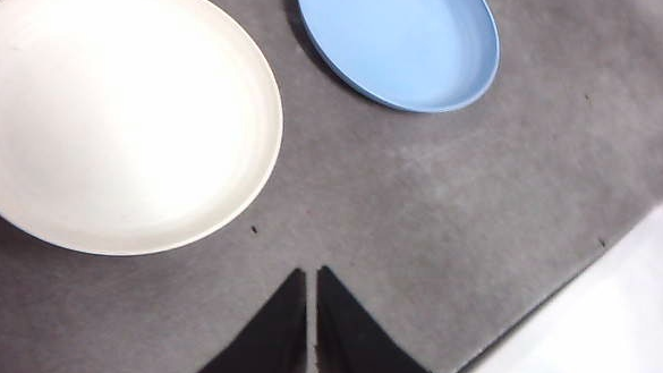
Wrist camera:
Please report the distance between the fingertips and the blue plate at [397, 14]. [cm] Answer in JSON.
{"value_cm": 40.5}
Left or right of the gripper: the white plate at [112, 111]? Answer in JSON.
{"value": "left"}
